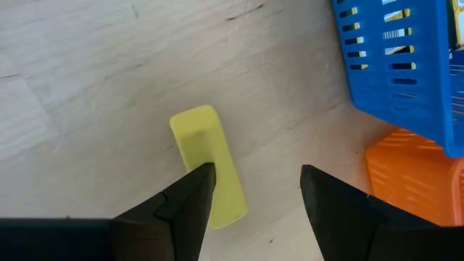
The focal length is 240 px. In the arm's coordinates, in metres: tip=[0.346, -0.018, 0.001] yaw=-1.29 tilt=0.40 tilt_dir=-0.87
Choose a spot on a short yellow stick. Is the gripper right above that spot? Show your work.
Short yellow stick: at (223, 177)
Spot straight below the gripper: (244, 165)
Gap right in the image: about -0.014 m
Gap up in the image: about -0.003 m
Image right, in the arm's axes = (cos(yaw), sin(yaw)) = (cos(-1.29), sin(-1.29)) = (0.277, -0.961)
Image up, in the arm's axes = (-sin(yaw), cos(yaw)) = (0.961, 0.277)
Move = gap right * image right + gap up * image up = -0.014 * (0.277, -0.961) + (-0.003) * (0.961, 0.277) = (-0.007, 0.013) m
New position = tip + move = (0.346, -0.018) + (-0.007, 0.013) = (0.339, -0.005) m
Distance to move = sqrt((-0.007)^2 + 0.013^2) = 0.015 m
Lined up (within 0.02 m)? 0.015 < 0.02, so yes
